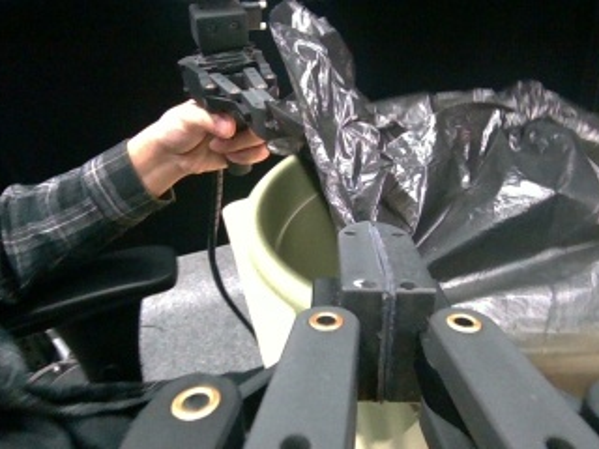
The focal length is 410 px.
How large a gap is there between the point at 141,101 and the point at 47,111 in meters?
0.236

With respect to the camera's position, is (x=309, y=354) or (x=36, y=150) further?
(x=36, y=150)

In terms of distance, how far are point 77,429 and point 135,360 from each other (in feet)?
0.644

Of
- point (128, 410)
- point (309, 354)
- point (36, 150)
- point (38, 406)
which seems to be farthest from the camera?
point (36, 150)

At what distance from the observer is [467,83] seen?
1.331 meters

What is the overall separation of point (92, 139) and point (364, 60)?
81.8 cm

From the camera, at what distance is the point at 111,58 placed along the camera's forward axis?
1.096m

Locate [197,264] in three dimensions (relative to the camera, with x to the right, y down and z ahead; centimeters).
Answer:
(-42.8, 17.0, 176.0)

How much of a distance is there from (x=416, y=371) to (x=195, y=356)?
1.374 m

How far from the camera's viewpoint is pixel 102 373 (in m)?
0.547

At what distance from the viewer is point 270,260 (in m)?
0.166

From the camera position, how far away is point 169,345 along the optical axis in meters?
1.401

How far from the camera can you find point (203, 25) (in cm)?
33.9

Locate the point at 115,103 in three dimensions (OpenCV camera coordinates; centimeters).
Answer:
(-50.3, -33.2, 115.0)

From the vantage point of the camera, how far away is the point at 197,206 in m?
1.396

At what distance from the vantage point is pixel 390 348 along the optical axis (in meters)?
0.081

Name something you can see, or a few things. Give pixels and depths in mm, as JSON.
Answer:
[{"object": "green bin", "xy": [294, 246], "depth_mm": 248}]

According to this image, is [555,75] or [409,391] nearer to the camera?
[409,391]
